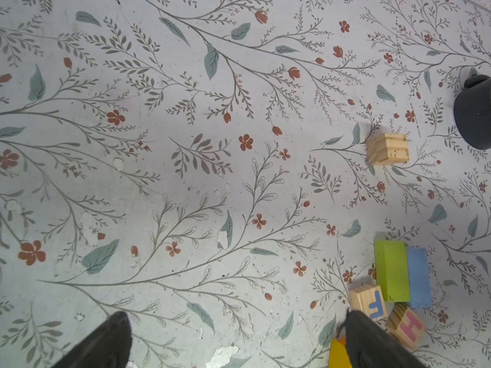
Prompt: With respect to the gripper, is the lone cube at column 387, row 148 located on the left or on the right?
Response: Going by the photo, right.

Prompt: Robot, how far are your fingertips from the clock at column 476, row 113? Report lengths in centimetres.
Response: 40.6 centimetres in a straight line.

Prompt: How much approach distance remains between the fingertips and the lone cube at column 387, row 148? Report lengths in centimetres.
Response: Still 18.5 centimetres.

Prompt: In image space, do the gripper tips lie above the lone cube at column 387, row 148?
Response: No.

